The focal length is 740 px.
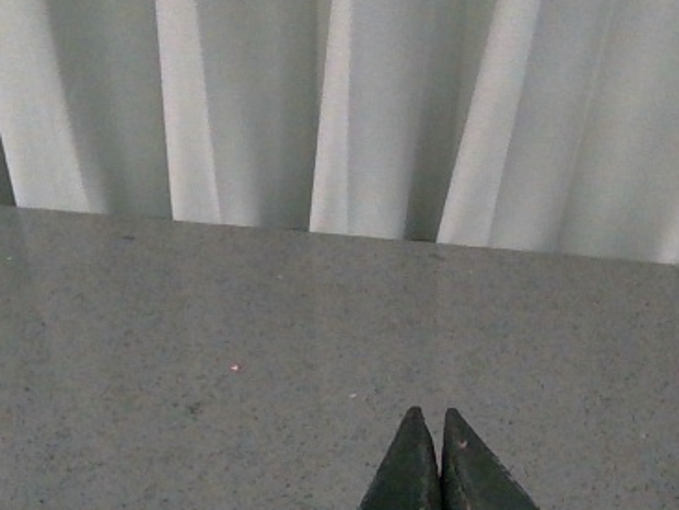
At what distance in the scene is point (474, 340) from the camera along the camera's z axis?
55.7 centimetres

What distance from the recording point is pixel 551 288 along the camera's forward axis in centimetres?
62.4

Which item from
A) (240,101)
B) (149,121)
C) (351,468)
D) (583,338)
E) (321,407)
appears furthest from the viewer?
(149,121)

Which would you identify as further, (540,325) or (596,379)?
(540,325)

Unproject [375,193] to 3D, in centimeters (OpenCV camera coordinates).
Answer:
(3.2, -5.4, 66.1)

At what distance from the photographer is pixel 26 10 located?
0.61m

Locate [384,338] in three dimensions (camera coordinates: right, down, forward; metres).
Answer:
(0.034, 0.063, 0.558)

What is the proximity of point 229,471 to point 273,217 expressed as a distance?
0.32 metres

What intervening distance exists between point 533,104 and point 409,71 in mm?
102

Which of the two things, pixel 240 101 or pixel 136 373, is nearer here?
pixel 136 373

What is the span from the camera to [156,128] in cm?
68.0

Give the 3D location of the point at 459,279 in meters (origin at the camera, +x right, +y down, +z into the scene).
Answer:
(0.103, 0.021, 0.638)

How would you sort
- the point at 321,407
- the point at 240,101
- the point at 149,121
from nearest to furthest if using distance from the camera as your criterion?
the point at 321,407
the point at 240,101
the point at 149,121

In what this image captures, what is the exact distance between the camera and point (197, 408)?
1.595 ft

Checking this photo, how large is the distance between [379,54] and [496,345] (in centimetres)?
24.1

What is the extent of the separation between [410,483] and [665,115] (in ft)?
1.92

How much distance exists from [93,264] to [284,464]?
0.30 m

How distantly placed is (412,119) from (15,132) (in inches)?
14.24

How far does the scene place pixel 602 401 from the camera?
19.57 inches

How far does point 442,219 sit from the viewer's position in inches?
26.42

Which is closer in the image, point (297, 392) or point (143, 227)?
point (297, 392)

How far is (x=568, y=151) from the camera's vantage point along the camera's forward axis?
0.62m

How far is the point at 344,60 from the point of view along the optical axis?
0.58 meters
